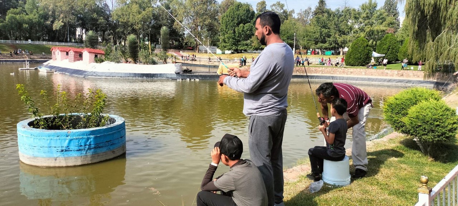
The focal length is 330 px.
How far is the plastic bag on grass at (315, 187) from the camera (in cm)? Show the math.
Endpoints: (308, 188), (323, 184)
True span ≈ 20.0 cm
Apparent span = √((323 - 308)² + (188 - 184)²) = 16 px
Distance from the camera = focal length × true span / apparent span = 330 × 20.0 / 16 = 412.5 cm
